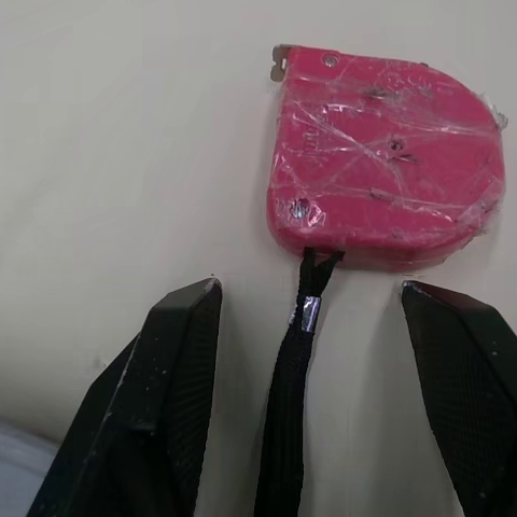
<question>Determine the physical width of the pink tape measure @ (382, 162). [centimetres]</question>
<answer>5.8 centimetres</answer>
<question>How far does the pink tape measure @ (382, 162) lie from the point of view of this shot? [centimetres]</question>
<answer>10.5 centimetres</answer>
